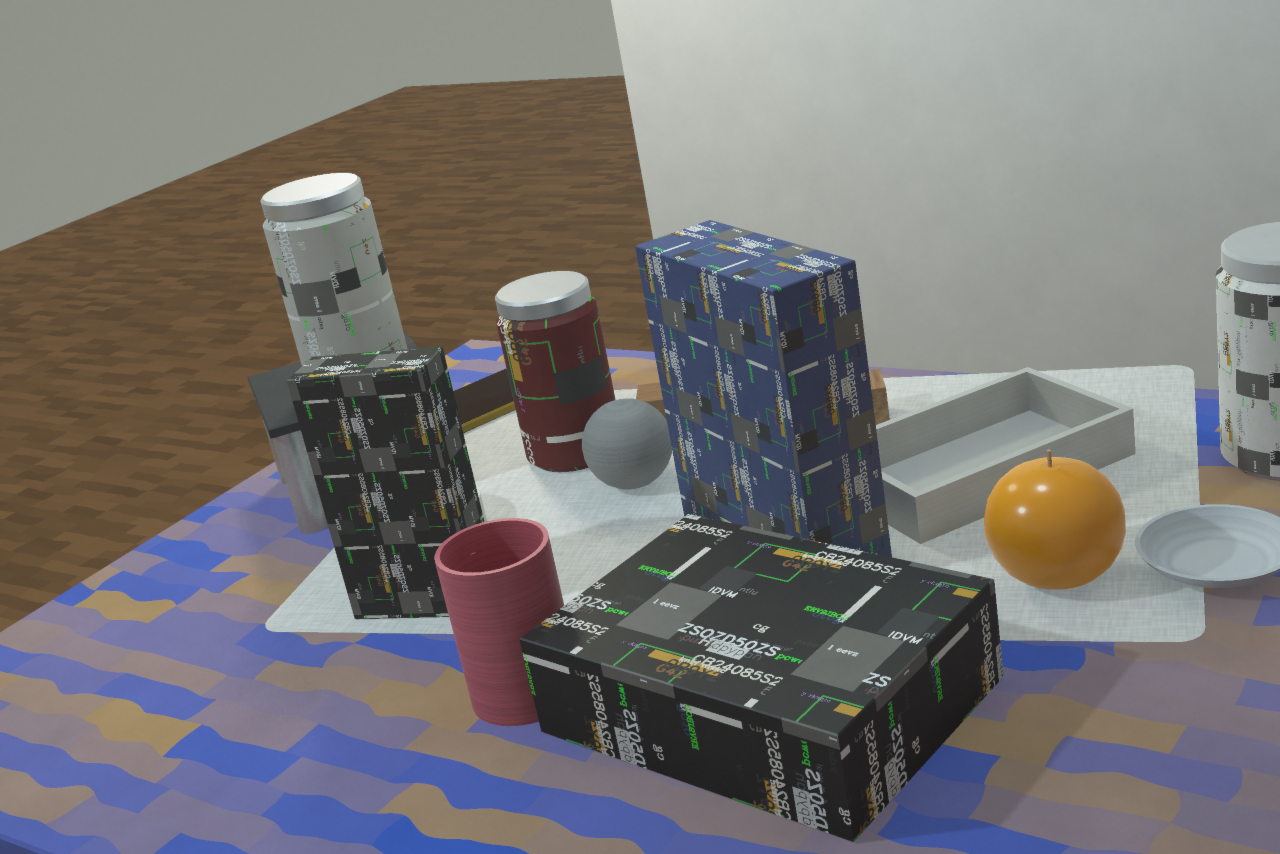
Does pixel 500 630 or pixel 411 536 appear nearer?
pixel 500 630

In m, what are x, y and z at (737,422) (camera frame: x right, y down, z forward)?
(0.061, -0.003, 0.973)

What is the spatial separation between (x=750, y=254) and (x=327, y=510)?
31.8 centimetres

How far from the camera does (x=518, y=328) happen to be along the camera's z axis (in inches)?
45.17

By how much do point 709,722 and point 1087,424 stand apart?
0.40m

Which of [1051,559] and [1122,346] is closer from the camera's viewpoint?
[1051,559]

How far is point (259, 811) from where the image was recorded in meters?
0.86

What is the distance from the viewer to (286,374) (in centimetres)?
123.8

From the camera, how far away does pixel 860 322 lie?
922mm

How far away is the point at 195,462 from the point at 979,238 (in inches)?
88.11

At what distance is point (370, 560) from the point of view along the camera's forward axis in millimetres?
1013

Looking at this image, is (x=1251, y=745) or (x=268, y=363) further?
(x=268, y=363)

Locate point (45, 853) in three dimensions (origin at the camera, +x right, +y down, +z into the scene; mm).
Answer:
(-328, 235, 857)

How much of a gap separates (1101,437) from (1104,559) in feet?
0.56

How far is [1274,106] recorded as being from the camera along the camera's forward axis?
1363 mm

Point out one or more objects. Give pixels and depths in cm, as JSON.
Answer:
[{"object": "bowl", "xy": [1212, 545], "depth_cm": 92.8}, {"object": "mug", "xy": [498, 609], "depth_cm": 85.8}]

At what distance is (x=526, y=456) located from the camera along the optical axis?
1214 mm

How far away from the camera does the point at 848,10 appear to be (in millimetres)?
1540
